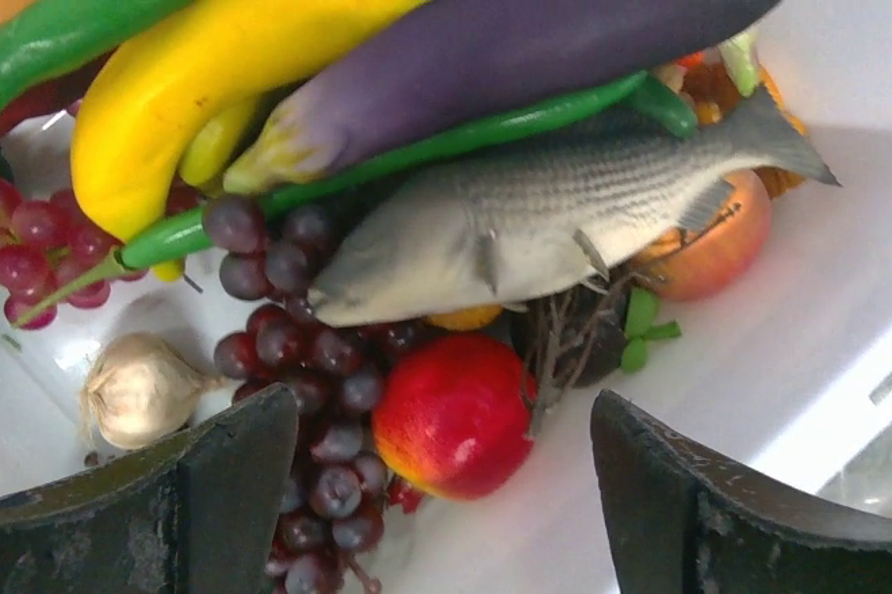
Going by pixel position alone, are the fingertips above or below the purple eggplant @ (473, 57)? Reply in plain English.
The fingertips appear below the purple eggplant @ (473, 57) in the picture.
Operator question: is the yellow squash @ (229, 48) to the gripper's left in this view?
yes
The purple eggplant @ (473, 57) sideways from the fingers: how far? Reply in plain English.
Measured left/right from the fingertips, the purple eggplant @ (473, 57) sits 0.7 cm to the right.
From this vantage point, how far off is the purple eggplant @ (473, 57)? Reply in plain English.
From where the picture was taken, the purple eggplant @ (473, 57) is about 18.1 cm away.
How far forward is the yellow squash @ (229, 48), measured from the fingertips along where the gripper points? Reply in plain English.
Measured along the approach axis, the fingertips are short of the yellow squash @ (229, 48) by 10.7 cm.
